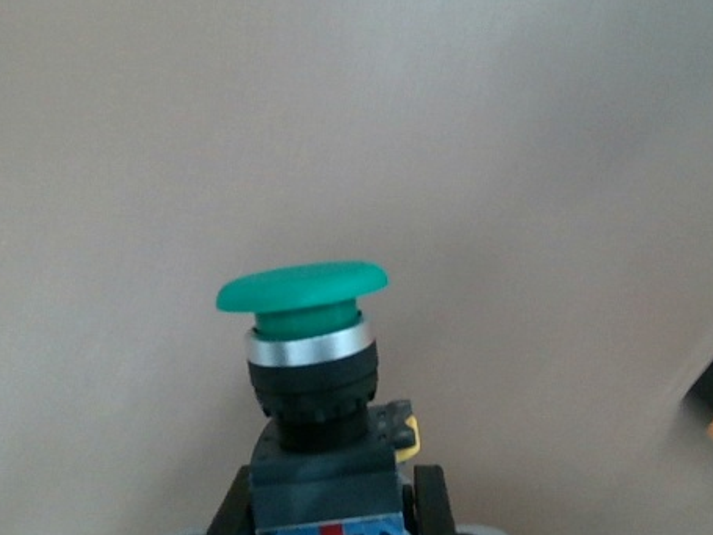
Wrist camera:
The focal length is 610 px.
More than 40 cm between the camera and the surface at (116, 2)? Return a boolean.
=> false
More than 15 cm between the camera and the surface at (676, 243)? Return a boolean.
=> true
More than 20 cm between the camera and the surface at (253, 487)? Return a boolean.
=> false
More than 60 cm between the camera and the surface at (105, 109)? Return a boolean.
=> false
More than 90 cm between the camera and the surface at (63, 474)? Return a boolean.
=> false
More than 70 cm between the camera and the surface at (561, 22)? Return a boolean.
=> false
